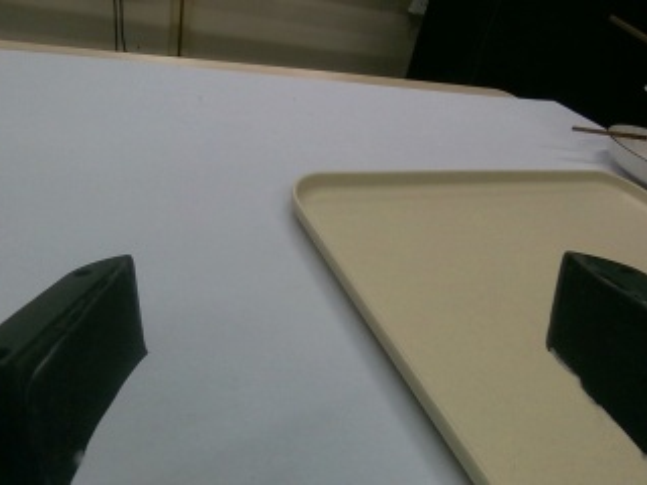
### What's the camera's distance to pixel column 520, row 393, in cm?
About 20.9 centimeters.

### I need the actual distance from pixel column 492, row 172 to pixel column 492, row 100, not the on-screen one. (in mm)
About 302 millimeters.

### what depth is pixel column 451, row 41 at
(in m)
About 1.441 meters.

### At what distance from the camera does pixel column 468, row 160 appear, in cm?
About 42.4 centimeters.

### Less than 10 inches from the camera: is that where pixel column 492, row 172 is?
No.

